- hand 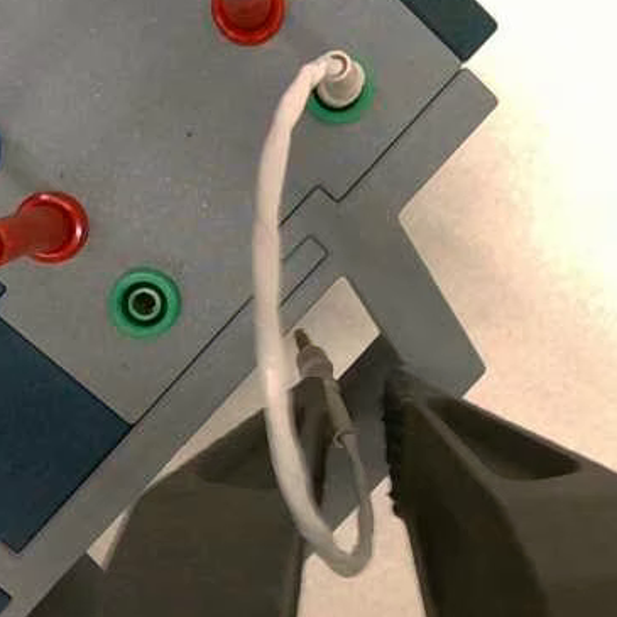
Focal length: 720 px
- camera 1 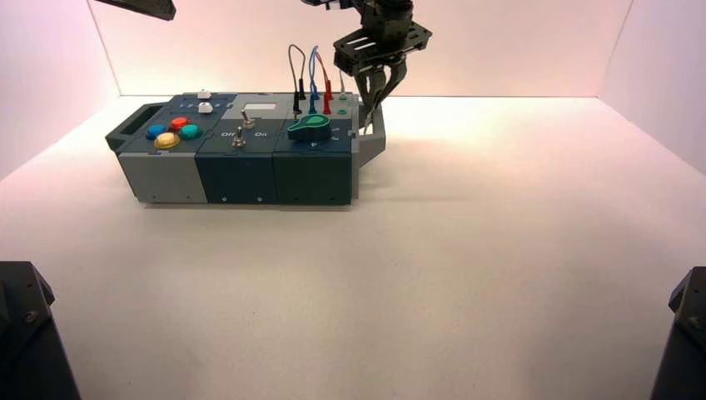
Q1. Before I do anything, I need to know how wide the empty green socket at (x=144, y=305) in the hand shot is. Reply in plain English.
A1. About 1.4 cm across.

